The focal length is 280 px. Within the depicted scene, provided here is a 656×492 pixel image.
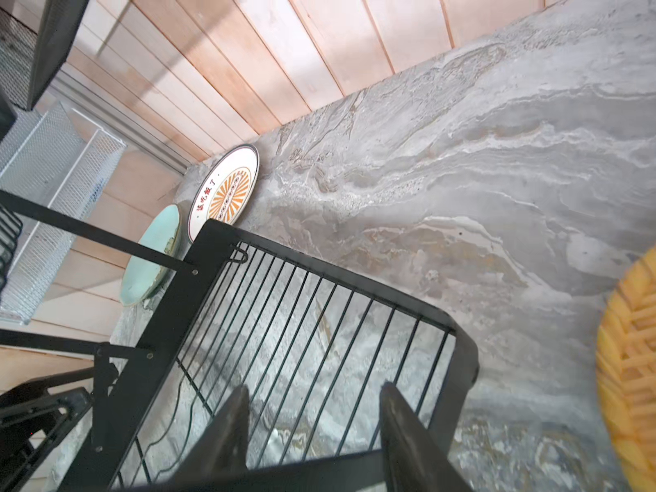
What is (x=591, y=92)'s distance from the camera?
0.197 m

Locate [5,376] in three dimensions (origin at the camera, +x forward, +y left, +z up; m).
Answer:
(0.458, 0.572, -0.218)

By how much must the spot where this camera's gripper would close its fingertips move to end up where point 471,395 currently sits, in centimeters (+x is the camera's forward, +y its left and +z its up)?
(7.4, -9.1, -3.4)

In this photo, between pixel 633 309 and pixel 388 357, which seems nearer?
pixel 633 309

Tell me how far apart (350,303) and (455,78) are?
0.738ft

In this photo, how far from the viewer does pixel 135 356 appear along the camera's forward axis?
0.237m

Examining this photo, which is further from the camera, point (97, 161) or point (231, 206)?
point (97, 161)

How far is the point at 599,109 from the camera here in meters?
0.191

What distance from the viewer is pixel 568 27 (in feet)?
0.738

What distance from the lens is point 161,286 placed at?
1.545 feet

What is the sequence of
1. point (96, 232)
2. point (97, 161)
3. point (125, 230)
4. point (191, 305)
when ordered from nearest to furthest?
point (96, 232)
point (191, 305)
point (97, 161)
point (125, 230)

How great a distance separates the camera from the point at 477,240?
0.658 feet

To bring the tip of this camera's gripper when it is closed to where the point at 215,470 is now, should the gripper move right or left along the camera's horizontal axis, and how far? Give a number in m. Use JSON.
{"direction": "left", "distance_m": 0.018}

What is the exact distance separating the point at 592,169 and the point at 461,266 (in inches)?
3.65

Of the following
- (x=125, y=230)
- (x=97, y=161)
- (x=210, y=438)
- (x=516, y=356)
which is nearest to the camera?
(x=210, y=438)

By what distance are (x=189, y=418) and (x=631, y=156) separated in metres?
0.418

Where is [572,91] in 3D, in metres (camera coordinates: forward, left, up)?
(0.205, -0.173, 0.103)

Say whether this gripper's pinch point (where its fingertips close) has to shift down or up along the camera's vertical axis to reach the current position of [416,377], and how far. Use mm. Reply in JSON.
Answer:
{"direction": "down", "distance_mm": 33}

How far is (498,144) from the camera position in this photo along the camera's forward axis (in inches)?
8.68

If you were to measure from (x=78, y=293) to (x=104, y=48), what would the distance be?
0.434 m

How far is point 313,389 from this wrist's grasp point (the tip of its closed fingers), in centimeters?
14.6

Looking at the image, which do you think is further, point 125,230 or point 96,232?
point 125,230

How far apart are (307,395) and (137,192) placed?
2.046 feet

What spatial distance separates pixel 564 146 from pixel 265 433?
0.304m

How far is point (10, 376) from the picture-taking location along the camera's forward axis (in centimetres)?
46.4

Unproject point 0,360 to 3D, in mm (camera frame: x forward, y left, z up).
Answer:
(452, 575, -189)

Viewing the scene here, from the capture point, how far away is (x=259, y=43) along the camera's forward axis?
36.3cm
